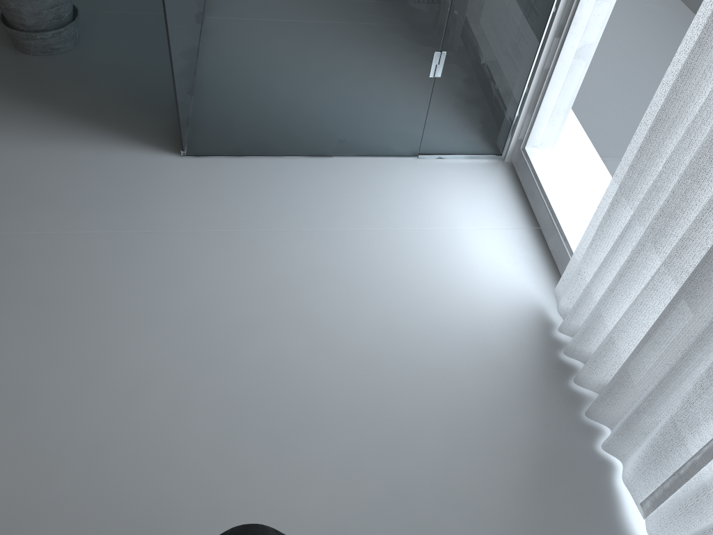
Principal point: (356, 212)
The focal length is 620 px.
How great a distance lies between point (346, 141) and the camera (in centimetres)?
218

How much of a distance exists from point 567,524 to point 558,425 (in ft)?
0.79

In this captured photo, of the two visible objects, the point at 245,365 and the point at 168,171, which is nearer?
the point at 245,365

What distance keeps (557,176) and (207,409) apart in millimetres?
1322

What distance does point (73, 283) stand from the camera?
1732mm

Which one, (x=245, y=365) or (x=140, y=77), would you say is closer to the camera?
(x=245, y=365)

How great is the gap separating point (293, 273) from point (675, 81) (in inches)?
44.0

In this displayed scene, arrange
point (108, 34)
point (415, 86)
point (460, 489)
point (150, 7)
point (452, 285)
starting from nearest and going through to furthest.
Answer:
1. point (460, 489)
2. point (452, 285)
3. point (415, 86)
4. point (108, 34)
5. point (150, 7)

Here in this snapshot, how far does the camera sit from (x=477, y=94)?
2.10 metres

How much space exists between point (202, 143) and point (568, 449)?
57.7 inches

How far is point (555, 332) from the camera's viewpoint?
178cm

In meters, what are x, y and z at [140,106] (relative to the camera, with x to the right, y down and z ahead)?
(-0.82, -0.40, 2.33)

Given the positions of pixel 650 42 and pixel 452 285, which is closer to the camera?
pixel 650 42

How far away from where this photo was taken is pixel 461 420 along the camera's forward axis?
1555mm

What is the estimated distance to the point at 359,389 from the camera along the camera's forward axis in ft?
5.21

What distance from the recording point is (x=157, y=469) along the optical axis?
1.40 m

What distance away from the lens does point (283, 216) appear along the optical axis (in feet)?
6.56

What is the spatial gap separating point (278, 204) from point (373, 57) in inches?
22.3

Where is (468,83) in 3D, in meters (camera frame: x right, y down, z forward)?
(0.38, -0.43, 2.06)

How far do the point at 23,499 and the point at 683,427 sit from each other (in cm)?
140

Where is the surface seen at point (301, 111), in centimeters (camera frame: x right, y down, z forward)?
(-18, -34, 207)

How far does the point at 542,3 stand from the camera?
188 cm

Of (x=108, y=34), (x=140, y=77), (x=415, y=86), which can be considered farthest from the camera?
(x=108, y=34)
